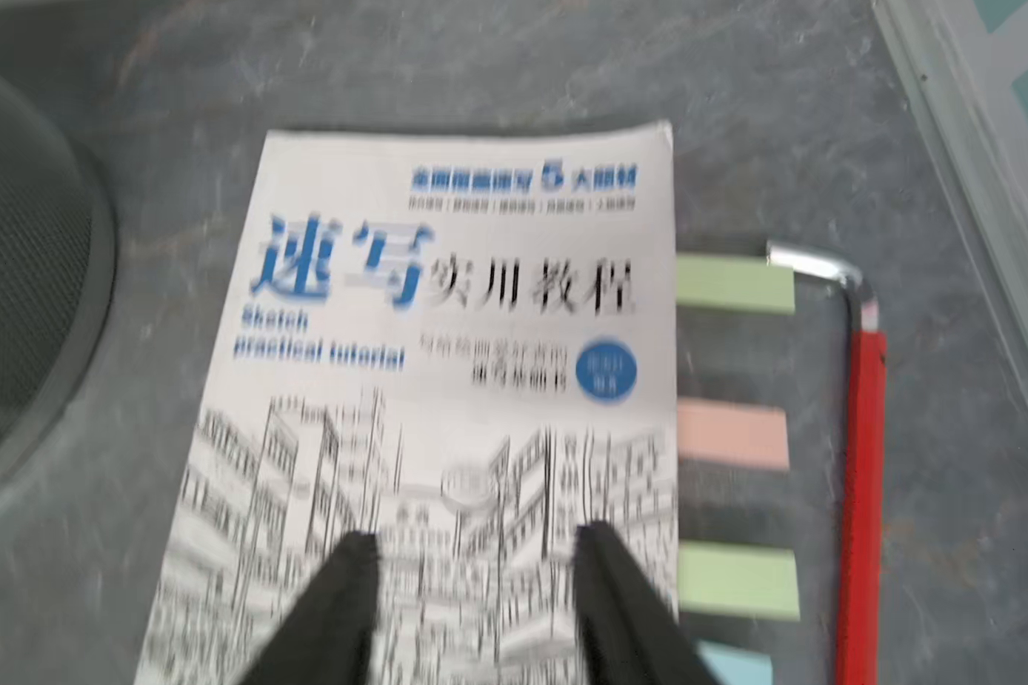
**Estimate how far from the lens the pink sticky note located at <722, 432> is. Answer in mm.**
209 millimeters

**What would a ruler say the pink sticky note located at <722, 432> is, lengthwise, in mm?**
44 millimeters

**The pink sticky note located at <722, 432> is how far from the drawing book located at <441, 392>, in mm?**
120 millimeters

